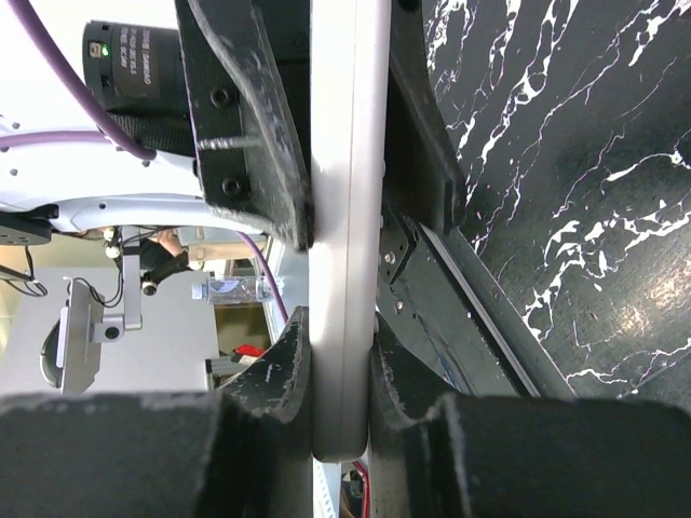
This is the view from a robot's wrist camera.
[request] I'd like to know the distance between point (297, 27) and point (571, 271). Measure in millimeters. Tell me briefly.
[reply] The distance is about 239 mm.
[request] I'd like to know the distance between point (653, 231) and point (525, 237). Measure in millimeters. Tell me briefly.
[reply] The distance is about 93 mm.
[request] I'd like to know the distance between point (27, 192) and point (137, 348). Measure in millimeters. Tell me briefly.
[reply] The distance is about 3005 mm.
